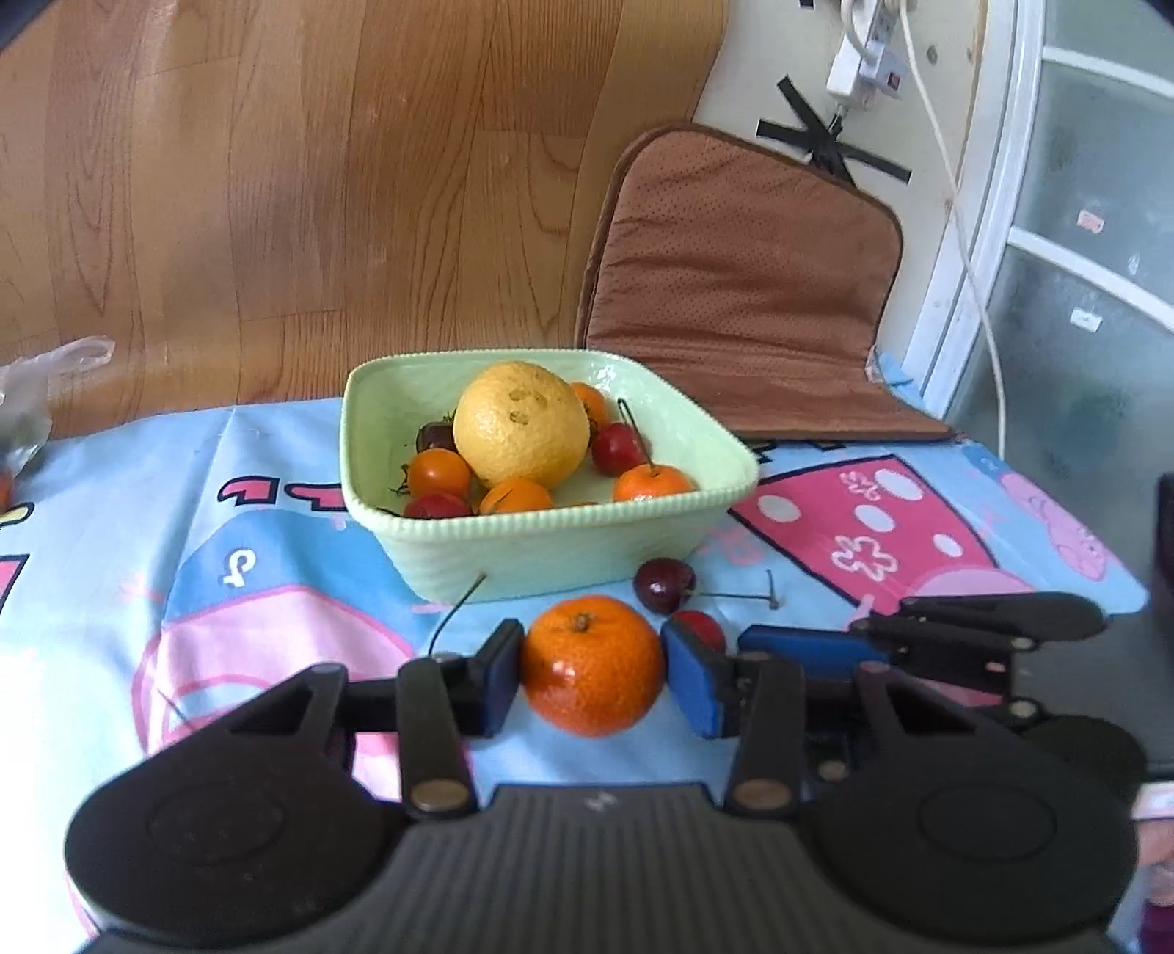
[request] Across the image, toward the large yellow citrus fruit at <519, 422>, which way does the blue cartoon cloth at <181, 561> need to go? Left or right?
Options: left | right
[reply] right
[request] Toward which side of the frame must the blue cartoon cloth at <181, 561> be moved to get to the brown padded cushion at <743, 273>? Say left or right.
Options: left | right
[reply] right
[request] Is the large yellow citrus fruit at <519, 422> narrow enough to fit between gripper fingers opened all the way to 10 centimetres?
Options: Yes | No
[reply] Yes
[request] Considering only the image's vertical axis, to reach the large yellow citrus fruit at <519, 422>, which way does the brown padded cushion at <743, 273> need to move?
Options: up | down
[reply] down
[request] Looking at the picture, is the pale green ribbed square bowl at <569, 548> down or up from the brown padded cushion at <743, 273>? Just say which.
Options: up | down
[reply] down
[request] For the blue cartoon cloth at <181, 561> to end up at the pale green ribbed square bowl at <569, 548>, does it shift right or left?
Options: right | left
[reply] right
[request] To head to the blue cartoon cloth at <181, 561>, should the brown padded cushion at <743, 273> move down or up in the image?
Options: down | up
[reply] down
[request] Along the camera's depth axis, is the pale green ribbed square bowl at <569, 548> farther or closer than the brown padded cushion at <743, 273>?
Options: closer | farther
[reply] closer
